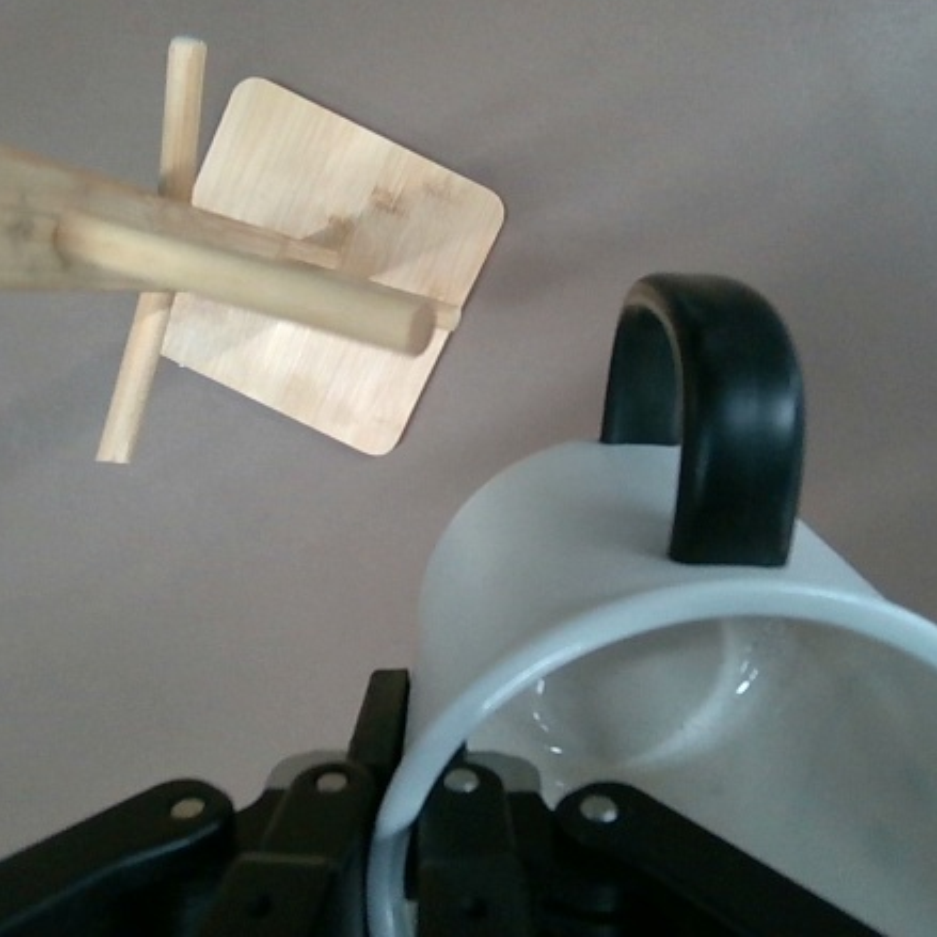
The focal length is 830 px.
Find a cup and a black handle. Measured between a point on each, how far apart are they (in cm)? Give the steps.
Cup: at (728, 675), depth ≈ 18.7 cm
Black handle: at (705, 376), depth ≈ 11.2 cm
Difference across the image ≈ 6.8 cm
Depth difference = 18.7 - 11.2 = 7.5 cm
Straight-line distance = sqrt(difference across the image^2 + depth difference^2) = sqrt(6.8^2 + 7.5^2) = 10.1 cm
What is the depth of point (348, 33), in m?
0.45
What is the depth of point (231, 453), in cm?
48.7
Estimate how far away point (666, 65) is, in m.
0.44
